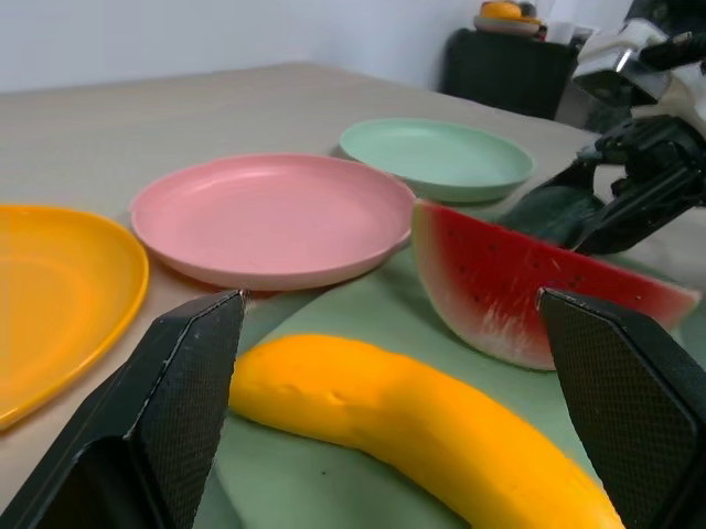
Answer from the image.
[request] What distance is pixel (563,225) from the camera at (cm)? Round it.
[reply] 25
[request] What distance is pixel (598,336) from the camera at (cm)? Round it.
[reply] 8
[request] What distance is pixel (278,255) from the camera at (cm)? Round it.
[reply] 28
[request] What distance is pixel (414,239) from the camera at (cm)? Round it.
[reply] 23
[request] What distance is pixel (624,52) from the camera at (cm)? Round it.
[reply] 21
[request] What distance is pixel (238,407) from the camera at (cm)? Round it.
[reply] 17
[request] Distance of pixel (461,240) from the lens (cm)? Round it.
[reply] 22
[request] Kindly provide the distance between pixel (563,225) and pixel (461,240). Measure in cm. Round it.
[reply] 8
